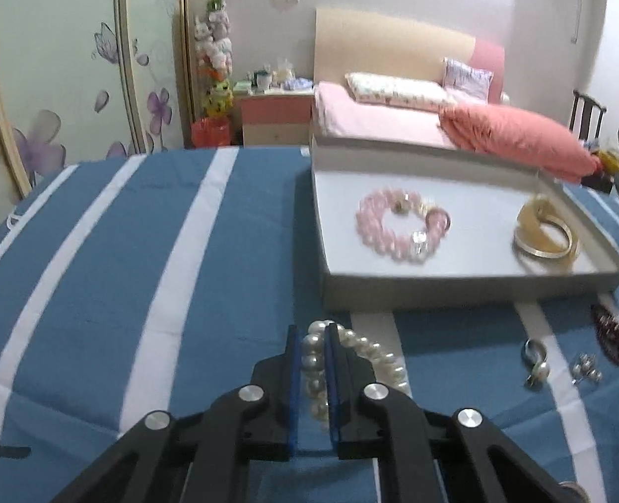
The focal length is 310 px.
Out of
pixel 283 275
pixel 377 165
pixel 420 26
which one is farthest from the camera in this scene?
pixel 420 26

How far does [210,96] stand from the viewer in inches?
68.46

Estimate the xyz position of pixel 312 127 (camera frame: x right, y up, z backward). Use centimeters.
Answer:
(1.6, 72.6, -168.7)

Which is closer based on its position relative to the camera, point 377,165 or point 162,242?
point 162,242

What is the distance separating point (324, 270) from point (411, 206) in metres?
0.139

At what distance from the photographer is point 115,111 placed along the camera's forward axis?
40.43 inches

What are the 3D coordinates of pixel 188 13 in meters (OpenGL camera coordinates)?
(-0.794, 1.570, -1.430)

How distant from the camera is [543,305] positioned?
0.192 meters

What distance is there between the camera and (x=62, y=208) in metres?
0.271

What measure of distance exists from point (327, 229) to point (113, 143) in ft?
4.128

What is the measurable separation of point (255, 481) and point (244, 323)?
0.094 m

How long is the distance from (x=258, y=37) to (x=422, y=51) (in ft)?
3.700

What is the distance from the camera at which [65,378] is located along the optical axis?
0.133m

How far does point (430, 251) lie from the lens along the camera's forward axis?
232mm

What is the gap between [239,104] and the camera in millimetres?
1702

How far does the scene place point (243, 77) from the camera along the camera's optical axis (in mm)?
1853

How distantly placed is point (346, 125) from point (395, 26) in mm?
1095

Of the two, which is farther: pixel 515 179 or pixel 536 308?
pixel 515 179

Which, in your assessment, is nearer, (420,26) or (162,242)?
(162,242)

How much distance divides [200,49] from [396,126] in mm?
1308

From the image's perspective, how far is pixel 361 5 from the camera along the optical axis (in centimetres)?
154.0

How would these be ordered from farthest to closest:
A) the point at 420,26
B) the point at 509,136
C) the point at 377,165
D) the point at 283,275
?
the point at 420,26 → the point at 509,136 → the point at 377,165 → the point at 283,275

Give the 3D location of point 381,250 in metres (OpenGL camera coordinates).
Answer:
(0.055, 0.001, -0.230)
